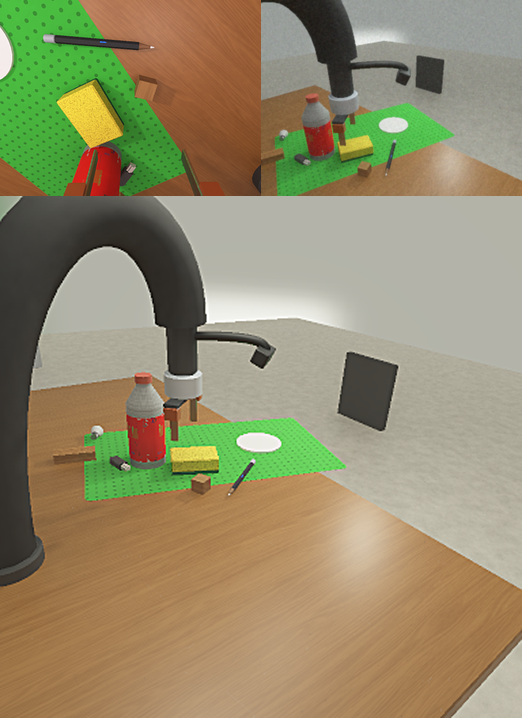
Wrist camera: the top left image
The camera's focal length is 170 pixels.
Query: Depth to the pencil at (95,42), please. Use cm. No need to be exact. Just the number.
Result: 21
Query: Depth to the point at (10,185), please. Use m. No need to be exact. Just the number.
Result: 0.34
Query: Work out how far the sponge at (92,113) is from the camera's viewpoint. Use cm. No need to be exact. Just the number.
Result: 23
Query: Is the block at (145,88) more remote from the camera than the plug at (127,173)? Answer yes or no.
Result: no
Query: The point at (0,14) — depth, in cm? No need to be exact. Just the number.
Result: 21
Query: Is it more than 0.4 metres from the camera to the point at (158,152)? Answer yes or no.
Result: no
